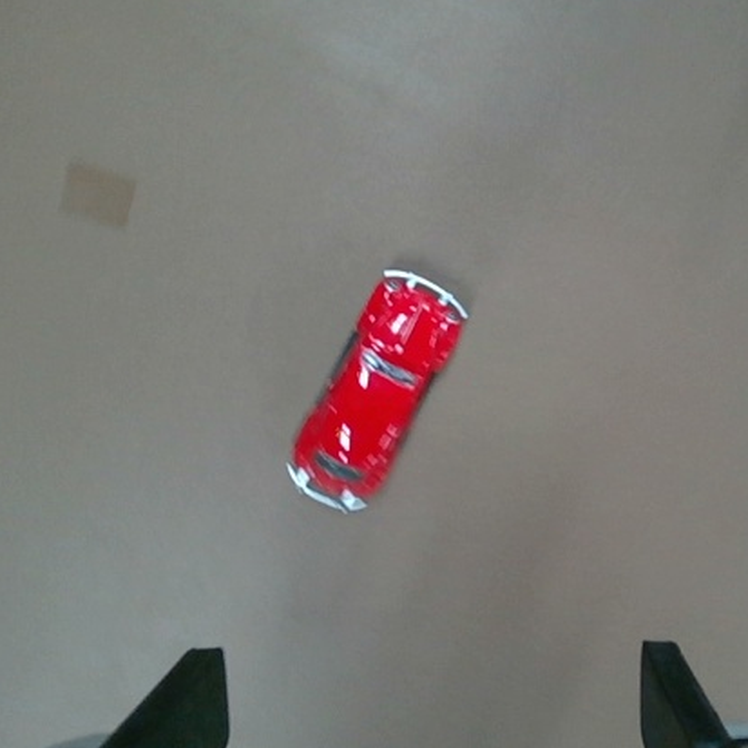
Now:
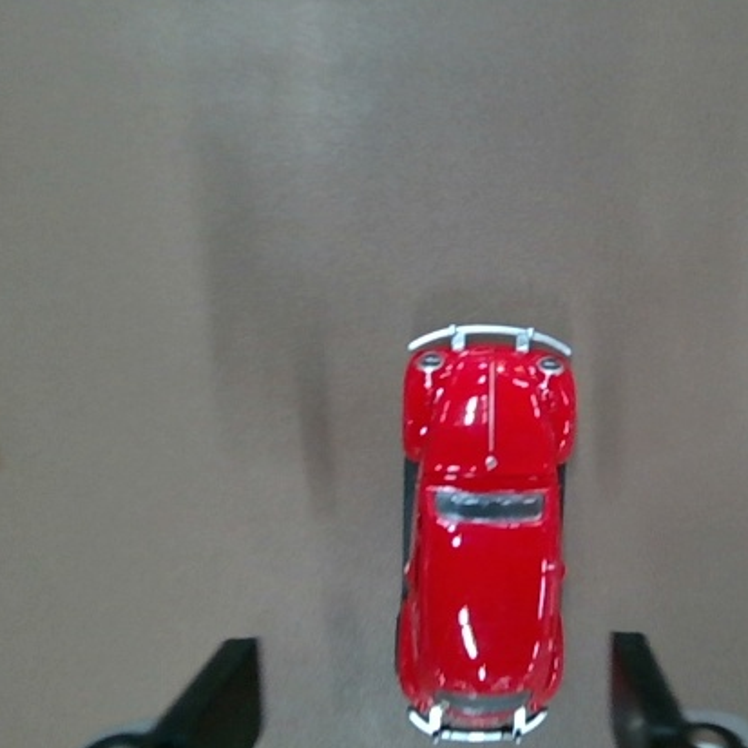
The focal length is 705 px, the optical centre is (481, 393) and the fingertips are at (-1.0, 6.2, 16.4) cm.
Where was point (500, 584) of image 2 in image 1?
[374, 413]
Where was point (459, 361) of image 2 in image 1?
[407, 293]
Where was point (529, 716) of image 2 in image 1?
[354, 501]
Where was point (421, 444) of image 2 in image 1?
[367, 325]
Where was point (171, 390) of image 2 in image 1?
[242, 235]
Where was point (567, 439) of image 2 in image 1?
[443, 360]
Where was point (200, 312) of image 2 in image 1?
[279, 200]
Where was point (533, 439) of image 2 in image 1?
[425, 350]
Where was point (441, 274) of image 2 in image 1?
[418, 242]
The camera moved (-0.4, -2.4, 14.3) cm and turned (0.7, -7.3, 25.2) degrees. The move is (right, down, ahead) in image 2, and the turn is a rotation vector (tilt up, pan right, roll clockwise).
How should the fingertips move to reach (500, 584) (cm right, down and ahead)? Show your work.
Match in image 1: (374, 413)
Lens distortion: small
With the camera's turn undone = (374, 413) rotated by (-0.7, 7.3, -25.2) degrees = (482, 445)
Disparity in y = 445 - 584 = -139 px
Pixels from centre = 445 - 393 = 52 px
Depth = (focal length * move down - pixels from centre * move ahead) / disparity = (705 * (-2.4) - 52 * 14.3) / (-139) = (-1692 - 743.6) / (-139) = -2435.6 / (-139) = 17.5 cm
Right of the camera = (x - centre x) * depth / focal length = (500 - 481) * 17.5 / 705 = 0.5 cm
Down from the camera = (y - centre y) * depth / focal length = (584 - 393) * 17.5 / 705 = 4.7 cm
From the fingertips = (right, down, depth) - fingertips = (0.5, 4.7, 17.5) - (-1.0, 6.2, 16.4) = (1.5, -1.5, 1.1) cm
Between the fingers? maybe
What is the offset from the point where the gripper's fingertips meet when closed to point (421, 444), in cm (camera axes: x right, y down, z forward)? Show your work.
Match in image 1: (367, 325)
Lens distortion: small
With the camera's turn undone = (367, 325) rotated by (-0.7, 7.3, -25.2) degrees = (439, 369)
Disparity in y = 369 - 444 = -75 px
Pixels from centre = 369 - 393 = -24 px
Depth = (focal length * move down - pixels from centre * move ahead) / disparity = (705 * (-2.4) - (-24) * 14.3) / (-75) = (-1692 - (-343.2)) / (-75) = -1348.8 / (-75) = 18.0 cm
Right of the camera = (x - centre x) * depth / focal length = (421 - 481) * 18.0 / 705 = -1.5 cm
Down from the camera = (y - centre y) * depth / focal length = (444 - 393) * 18.0 / 705 = 1.3 cm
From the fingertips = (right, down, depth) - fingertips = (-1.5, 1.3, 18.0) - (-1.0, 6.2, 16.4) = (-0.5, -4.9, 1.6) cm
Between the fingers? no
